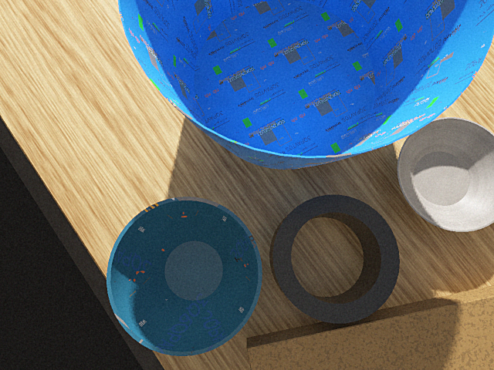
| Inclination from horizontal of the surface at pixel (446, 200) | 0 degrees |
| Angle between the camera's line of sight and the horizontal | 80 degrees |
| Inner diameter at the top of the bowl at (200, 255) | 12.0 centimeters |
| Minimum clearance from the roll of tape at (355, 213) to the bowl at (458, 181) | 3.2 centimeters |
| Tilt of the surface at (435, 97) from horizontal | 81 degrees |
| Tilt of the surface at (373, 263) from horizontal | 90 degrees |
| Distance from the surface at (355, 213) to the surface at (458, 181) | 12.7 centimeters |
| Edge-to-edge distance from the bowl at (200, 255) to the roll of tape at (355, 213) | 1.1 centimeters |
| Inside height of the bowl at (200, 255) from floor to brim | 5.4 centimeters |
